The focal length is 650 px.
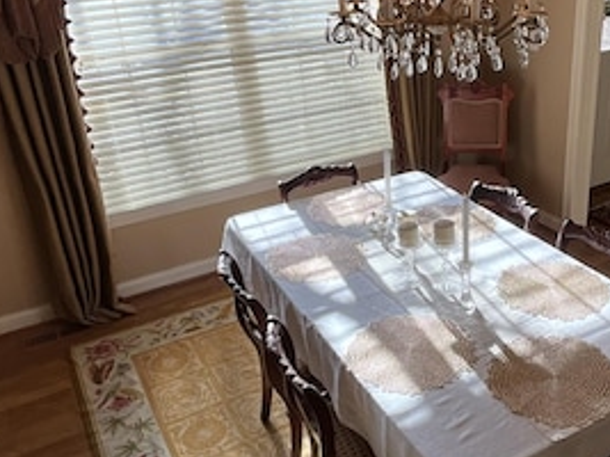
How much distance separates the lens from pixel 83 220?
11.4 feet

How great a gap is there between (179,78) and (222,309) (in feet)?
4.03

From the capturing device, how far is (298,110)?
385 cm

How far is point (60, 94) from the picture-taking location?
10.5ft

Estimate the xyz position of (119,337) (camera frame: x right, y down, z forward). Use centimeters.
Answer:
(-88, 54, 351)

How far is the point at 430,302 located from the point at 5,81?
214 centimetres

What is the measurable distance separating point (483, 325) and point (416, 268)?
399 millimetres

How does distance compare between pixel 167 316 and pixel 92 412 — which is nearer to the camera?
pixel 92 412

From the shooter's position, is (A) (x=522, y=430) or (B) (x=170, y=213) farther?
(B) (x=170, y=213)

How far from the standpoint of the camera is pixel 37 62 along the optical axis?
314cm

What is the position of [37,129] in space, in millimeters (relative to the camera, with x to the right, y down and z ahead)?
(-1170, -457, 3228)

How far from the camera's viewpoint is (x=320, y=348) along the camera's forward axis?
2.08 m

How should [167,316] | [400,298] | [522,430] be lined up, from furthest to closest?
[167,316] → [400,298] → [522,430]

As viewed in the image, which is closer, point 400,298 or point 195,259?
point 400,298

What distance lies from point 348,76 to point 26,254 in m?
1.95

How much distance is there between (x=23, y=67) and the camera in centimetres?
313

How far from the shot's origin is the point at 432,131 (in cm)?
405

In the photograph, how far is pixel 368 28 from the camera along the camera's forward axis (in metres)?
2.03

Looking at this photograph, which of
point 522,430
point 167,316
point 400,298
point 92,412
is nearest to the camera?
point 522,430

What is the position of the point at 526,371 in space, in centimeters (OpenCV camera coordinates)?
(63, 40, 177)

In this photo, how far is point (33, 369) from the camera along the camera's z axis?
3377 mm

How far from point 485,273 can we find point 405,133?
73.8 inches

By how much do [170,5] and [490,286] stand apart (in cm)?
220
